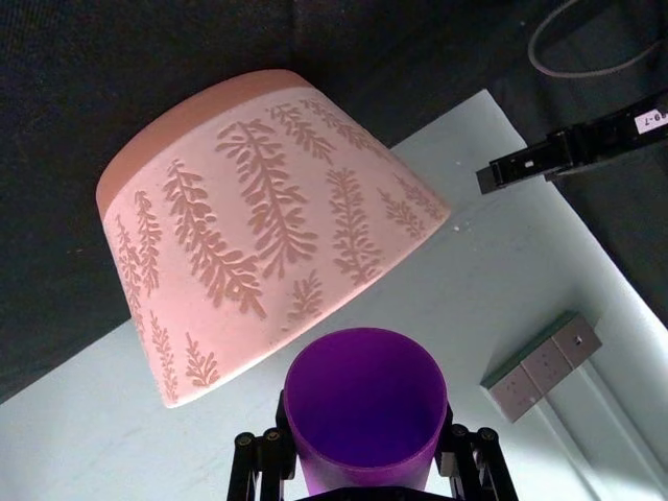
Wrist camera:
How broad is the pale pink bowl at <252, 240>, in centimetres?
9.8 cm
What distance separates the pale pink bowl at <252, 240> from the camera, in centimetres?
11.1 cm
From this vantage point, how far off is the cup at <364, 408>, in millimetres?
166 mm
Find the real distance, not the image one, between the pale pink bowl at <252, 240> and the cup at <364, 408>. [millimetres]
93 mm
